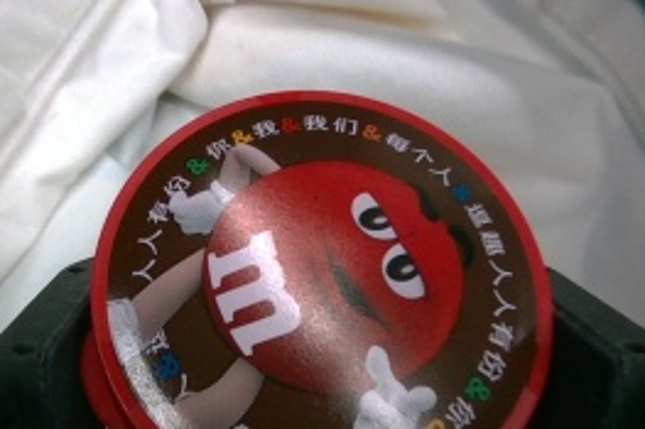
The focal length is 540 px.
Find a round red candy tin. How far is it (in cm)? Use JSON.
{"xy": [320, 351], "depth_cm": 7.3}
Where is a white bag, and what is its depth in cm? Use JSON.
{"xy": [538, 52], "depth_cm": 14.7}
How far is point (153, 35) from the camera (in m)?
0.19
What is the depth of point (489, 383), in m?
0.07
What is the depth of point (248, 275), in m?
0.08
